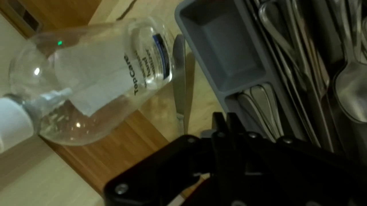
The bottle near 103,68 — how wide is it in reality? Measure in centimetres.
10.1 cm.

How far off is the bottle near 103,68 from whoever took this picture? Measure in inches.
6.8 in.

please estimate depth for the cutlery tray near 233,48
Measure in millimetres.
272 mm.

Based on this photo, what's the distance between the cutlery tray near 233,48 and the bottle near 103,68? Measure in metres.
0.170 m.

